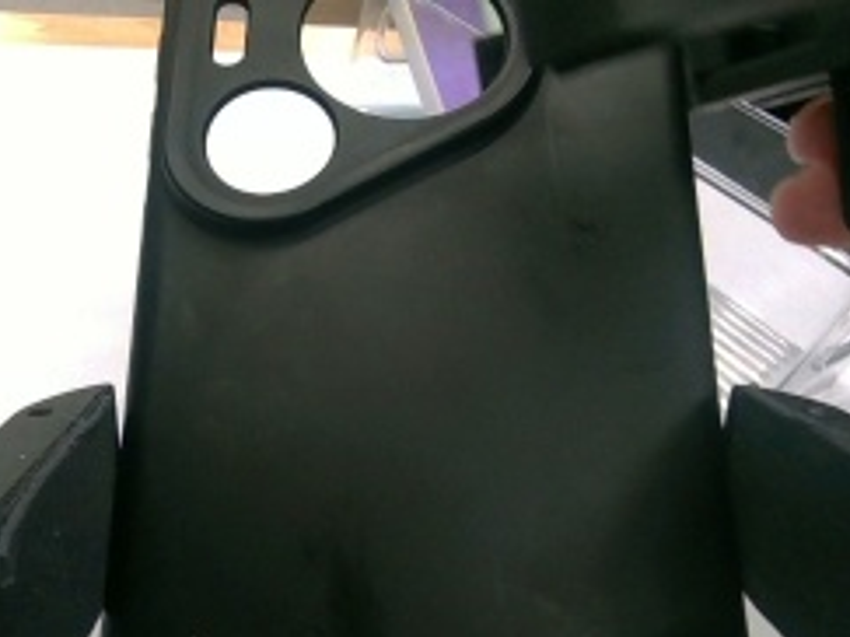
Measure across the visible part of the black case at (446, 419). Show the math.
Real size ≈ 7.1 cm
Edge pixels: (126, 417), (714, 421)
Apparent size = sqrt((714 - 126)^2 + (421 - 417)^2) = 588 px
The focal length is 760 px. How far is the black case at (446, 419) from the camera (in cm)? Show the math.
Depth = focal length * real size / apparent size = 760 * 7.1 / 588 = 9.2 cm
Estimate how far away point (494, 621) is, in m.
0.09
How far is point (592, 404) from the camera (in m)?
0.09
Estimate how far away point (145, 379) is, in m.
0.09
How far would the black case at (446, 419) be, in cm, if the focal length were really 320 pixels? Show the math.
Depth = focal length * real size / apparent size = 320 * 7.1 / 588 = 3.9 cm
